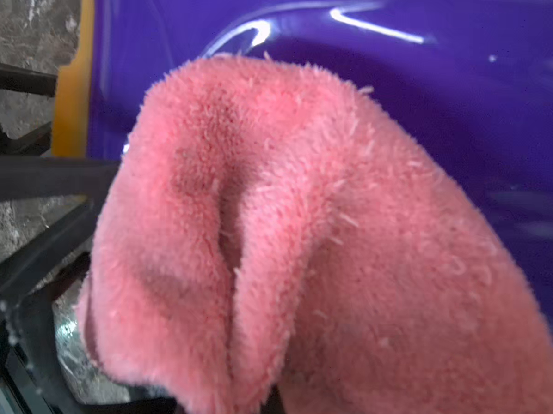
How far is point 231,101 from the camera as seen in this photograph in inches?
3.12

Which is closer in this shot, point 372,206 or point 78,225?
point 372,206

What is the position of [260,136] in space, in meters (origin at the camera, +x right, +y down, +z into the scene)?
(-0.005, -0.017, 0.082)

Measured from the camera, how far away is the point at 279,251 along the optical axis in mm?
76

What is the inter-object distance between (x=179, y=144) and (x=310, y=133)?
3.3cm

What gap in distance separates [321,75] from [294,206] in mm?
34

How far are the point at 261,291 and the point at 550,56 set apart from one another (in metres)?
0.099

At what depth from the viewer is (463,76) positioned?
0.330 ft

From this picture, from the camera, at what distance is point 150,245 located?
7.4 cm

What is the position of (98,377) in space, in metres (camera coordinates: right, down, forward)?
(-0.125, 0.111, 0.207)

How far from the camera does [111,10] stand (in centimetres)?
10.8

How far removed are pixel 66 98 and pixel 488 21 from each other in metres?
0.159

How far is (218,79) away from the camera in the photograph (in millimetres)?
79

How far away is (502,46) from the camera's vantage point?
0.098 metres

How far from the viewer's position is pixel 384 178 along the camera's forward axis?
0.079 metres

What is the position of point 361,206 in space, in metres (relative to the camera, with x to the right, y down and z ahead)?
(0.020, 0.000, 0.080)

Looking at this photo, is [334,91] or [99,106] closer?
[334,91]

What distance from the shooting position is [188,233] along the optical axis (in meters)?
0.075

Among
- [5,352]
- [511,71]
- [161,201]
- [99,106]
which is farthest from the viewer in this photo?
[5,352]

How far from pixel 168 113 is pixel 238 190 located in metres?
0.026

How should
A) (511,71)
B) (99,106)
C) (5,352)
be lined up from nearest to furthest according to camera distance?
(511,71), (99,106), (5,352)

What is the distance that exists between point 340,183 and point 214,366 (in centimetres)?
4.9

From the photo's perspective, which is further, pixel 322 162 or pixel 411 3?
pixel 411 3
